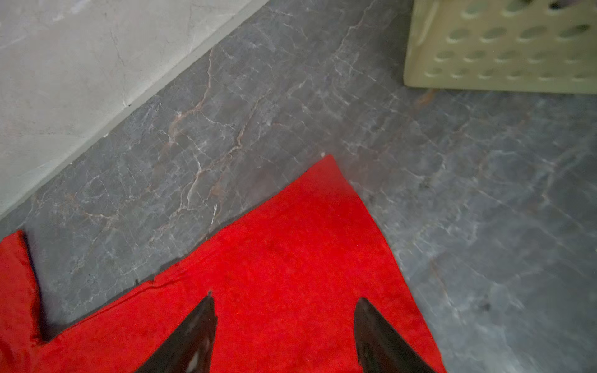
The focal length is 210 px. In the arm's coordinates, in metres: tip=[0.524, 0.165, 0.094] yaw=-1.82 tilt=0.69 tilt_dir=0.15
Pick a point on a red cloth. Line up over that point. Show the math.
Red cloth: at (287, 267)
Spot straight below the gripper: (313, 269)
Error right in the image ≈ -0.023 m
Error up in the image ≈ 0.000 m
Image right, in the arm's axes = (cos(yaw), sin(yaw)) = (cos(-1.82), sin(-1.82)) = (-0.247, -0.969)
Image up, in the arm's axes = (-sin(yaw), cos(yaw)) = (0.969, -0.247)
Move = error right × image right + error up × image up = -0.023 × (-0.247, -0.969) + 0.000 × (0.969, -0.247) = (0.006, 0.022) m
Goal = tip + move = (0.524, 0.165) + (0.006, 0.022) = (0.530, 0.187) m
Length of the move = √(0.006² + 0.022²) = 0.023 m
Lined up before moving (within 0.02 m)? 0.023 ≥ 0.02, so no
